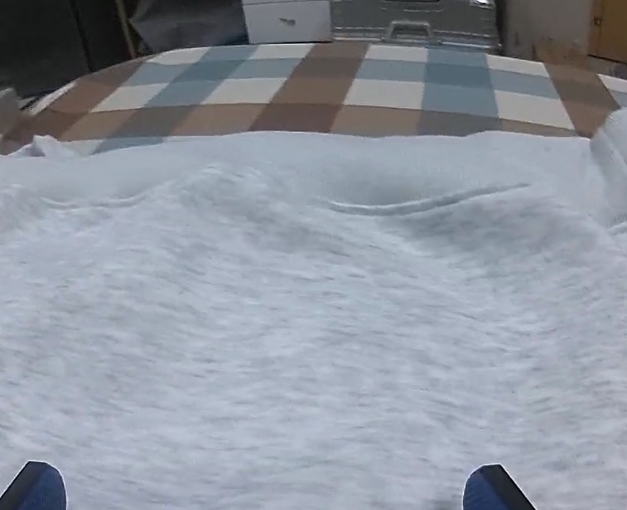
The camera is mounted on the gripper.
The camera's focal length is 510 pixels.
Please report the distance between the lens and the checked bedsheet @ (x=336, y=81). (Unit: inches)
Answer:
16.9 in
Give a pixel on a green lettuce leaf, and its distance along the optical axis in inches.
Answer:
not in the image
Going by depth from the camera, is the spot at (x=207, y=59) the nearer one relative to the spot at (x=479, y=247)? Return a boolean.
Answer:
false
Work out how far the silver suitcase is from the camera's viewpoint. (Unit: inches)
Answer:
49.2 in
